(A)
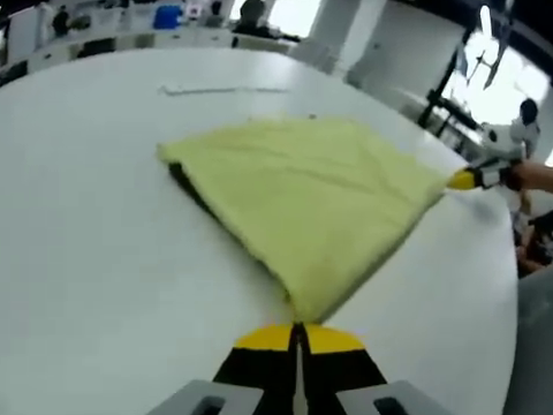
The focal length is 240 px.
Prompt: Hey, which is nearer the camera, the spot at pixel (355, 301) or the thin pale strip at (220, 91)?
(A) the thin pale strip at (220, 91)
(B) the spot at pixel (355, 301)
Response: (B) the spot at pixel (355, 301)

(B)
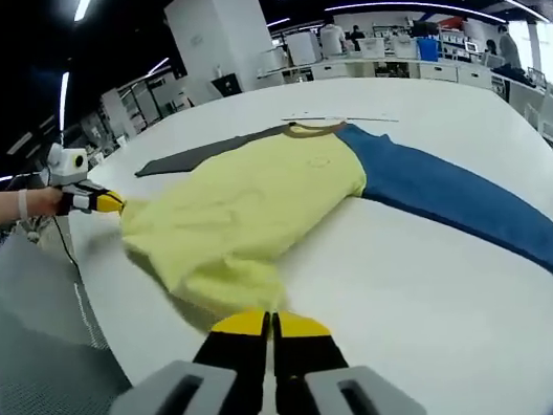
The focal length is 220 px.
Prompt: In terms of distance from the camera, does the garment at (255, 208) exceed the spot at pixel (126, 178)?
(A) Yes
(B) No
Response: (B) No

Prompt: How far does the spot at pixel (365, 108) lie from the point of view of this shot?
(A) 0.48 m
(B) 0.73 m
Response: (A) 0.48 m

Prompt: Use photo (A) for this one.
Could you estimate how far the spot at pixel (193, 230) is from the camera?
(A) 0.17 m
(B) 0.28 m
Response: (A) 0.17 m

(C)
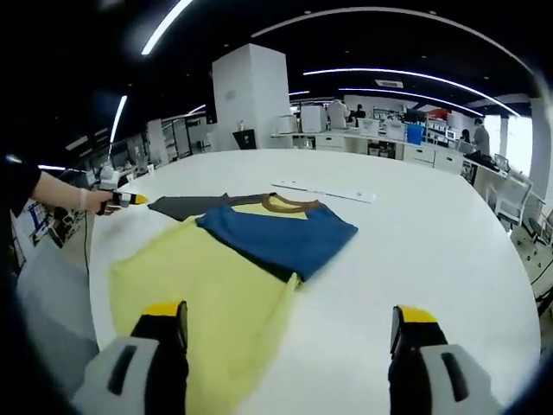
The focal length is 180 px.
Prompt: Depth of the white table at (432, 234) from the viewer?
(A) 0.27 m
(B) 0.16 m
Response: (A) 0.27 m

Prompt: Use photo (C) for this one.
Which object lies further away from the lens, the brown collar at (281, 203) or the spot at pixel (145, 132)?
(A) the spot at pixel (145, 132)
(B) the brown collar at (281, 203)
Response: (A) the spot at pixel (145, 132)

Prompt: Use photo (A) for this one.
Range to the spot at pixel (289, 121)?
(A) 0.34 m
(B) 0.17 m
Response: (A) 0.34 m

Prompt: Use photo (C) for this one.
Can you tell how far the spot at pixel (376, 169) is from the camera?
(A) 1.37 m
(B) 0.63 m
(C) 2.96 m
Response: (B) 0.63 m

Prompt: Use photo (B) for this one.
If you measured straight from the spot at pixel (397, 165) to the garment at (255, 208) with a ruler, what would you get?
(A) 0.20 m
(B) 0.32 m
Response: (A) 0.20 m

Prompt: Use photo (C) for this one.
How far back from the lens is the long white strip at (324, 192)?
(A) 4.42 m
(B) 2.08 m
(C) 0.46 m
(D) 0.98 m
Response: (C) 0.46 m

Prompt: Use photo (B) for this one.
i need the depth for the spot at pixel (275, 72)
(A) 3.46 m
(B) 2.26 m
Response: (B) 2.26 m

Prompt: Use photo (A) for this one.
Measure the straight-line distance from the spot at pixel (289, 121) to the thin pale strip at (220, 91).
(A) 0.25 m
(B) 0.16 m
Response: (B) 0.16 m

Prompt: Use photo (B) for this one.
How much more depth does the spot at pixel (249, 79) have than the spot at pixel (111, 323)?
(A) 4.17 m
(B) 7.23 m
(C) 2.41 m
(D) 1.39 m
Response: (C) 2.41 m

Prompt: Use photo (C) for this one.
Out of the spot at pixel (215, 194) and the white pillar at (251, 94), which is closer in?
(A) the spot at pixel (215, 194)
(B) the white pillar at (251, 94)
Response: (A) the spot at pixel (215, 194)

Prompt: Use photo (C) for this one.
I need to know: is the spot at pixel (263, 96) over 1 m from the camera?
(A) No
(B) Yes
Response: (B) Yes

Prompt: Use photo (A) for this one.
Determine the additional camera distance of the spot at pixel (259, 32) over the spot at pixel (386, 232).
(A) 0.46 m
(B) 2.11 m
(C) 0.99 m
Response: (B) 2.11 m

